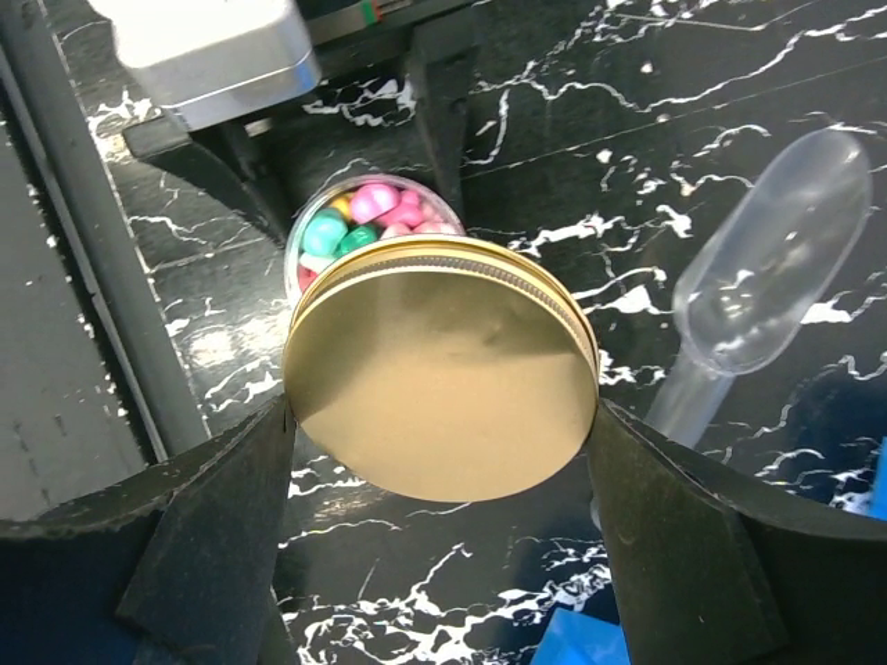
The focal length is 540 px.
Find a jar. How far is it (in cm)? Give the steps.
Position in the image: (330, 201)
Edges: (284, 257), (435, 194)
Span in pixels = sqrt((435 - 284)^2 + (257 - 194)^2) = 164 px
True span: about 7.4 cm
Distance from the camera = focal length * true span / span in pixels = 540 * 7.4 / 164 = 24.4 cm
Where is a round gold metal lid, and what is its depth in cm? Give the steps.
Position in the image: (441, 356)
Edges: (284, 368), (598, 368)
Span in pixels = 598 - 284 = 314 px
True span: about 7.8 cm
Distance from the camera = focal length * true span / span in pixels = 540 * 7.8 / 314 = 13.4 cm
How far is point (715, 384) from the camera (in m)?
0.27
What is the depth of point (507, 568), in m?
0.33
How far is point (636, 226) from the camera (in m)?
0.30
